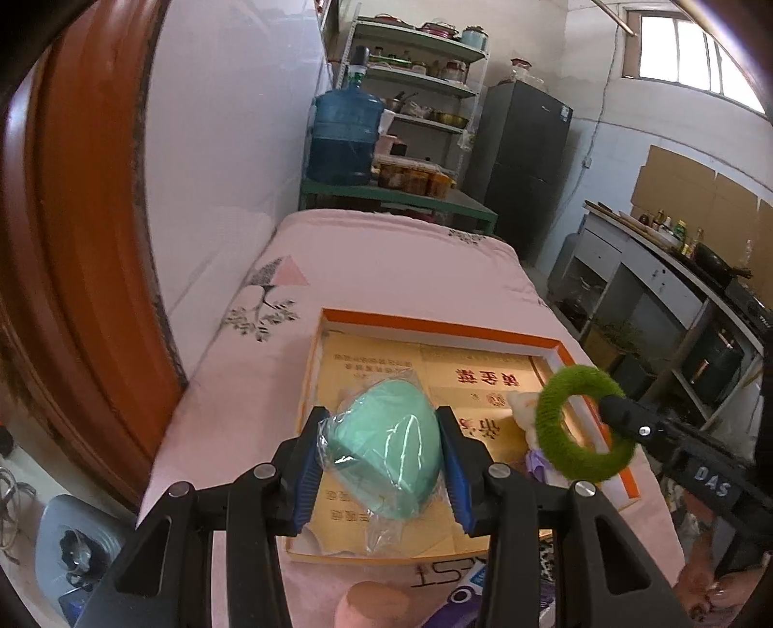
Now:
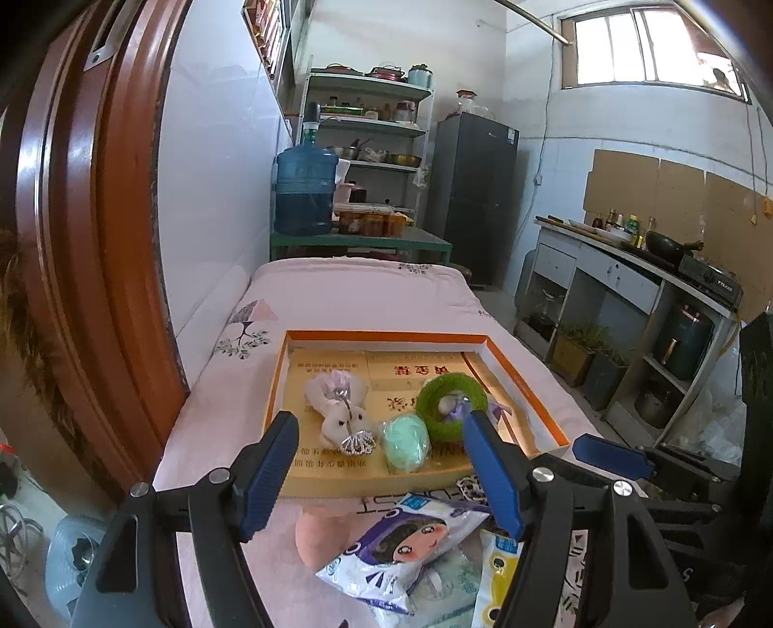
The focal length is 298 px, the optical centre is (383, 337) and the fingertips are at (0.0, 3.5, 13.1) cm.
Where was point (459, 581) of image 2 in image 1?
out of view
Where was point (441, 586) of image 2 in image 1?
out of view
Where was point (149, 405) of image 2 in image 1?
[122, 410]
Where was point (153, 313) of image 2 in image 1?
[127, 285]
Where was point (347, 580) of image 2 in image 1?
out of view
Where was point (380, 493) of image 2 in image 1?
[441, 558]
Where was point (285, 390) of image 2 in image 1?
[316, 391]
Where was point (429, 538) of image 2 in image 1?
out of view
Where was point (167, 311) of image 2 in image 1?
[155, 280]
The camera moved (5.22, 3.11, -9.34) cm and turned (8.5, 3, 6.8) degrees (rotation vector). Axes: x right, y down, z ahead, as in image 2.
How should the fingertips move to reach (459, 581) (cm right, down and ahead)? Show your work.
Match in image 1: out of view, so can't triangulate
Estimated depth ≈ 14.3 cm
Right of the camera ≈ 5.1 cm
Down from the camera ≈ 16.3 cm
Offset = (right, down, depth) - fingertips = (5.1, 16.3, 14.3) - (0.0, 3.5, 13.1) = (5.1, 12.8, 1.2) cm
Between the fingers? no
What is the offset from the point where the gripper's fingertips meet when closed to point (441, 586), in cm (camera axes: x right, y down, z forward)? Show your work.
Match in image 1: out of view, so can't triangulate
Estimated depth ≈ 14.0 cm
Right of the camera ≈ 3.8 cm
Down from the camera ≈ 16.2 cm
Offset = (right, down, depth) - fingertips = (3.8, 16.2, 14.0) - (0.0, 3.5, 13.1) = (3.8, 12.7, 0.9) cm
Between the fingers? no
